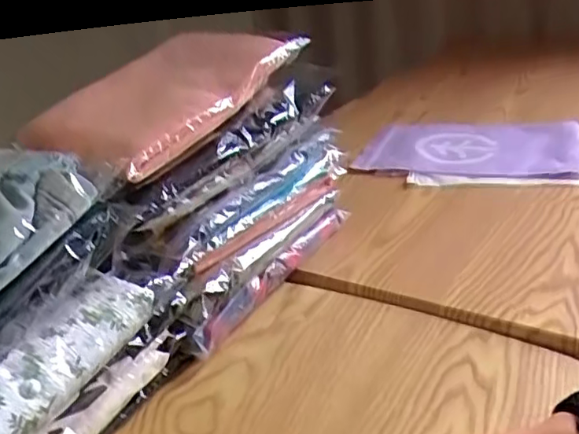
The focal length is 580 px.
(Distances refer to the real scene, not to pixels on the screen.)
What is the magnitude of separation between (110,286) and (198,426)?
130mm

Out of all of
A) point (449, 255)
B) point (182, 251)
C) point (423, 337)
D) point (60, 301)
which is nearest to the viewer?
point (60, 301)

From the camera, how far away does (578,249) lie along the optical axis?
0.61 m

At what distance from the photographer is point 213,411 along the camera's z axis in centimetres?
47.2

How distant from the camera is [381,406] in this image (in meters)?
0.46

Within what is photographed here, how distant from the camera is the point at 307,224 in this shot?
25.50 inches

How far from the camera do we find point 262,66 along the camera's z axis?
0.57 metres

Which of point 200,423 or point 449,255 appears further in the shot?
point 449,255

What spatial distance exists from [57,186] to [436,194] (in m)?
0.50

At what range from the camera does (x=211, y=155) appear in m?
0.52

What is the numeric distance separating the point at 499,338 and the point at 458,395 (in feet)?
0.27

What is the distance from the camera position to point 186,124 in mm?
498

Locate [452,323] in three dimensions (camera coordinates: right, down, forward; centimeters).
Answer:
(15.1, 9.9, 53.6)

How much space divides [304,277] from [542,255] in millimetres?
251

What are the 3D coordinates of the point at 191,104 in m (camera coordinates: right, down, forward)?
(-0.085, -0.098, 0.512)

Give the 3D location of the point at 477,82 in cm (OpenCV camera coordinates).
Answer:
(41.0, -29.3, 125.6)

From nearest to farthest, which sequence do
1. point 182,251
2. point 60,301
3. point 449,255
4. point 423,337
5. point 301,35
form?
point 60,301 < point 182,251 < point 423,337 < point 301,35 < point 449,255

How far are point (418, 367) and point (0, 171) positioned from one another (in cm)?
35.9

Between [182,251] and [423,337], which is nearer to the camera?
[182,251]

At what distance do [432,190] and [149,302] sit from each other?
1.493 feet

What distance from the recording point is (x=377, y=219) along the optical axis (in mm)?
724

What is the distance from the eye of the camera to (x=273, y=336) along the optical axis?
548 millimetres

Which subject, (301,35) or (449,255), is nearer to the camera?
(301,35)
